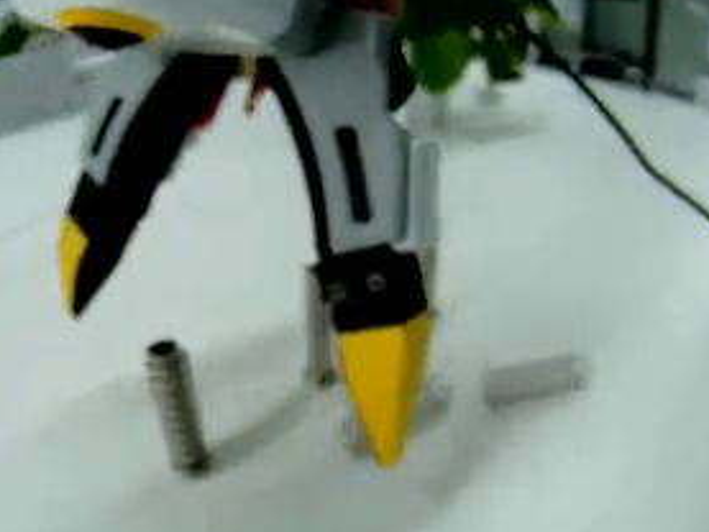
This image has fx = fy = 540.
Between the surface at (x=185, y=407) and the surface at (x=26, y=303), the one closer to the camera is the surface at (x=185, y=407).
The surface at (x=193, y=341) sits two hundred seventy-nine millimetres from the camera.
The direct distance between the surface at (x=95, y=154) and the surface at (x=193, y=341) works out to one hundred twenty-two millimetres.
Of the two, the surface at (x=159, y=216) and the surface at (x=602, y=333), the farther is the surface at (x=159, y=216).
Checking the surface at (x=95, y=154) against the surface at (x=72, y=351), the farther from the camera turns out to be the surface at (x=72, y=351).
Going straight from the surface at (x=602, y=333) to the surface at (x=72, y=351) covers two hundred ninety-eight millimetres.
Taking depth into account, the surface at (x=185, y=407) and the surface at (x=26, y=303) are two hundred seven millimetres apart.
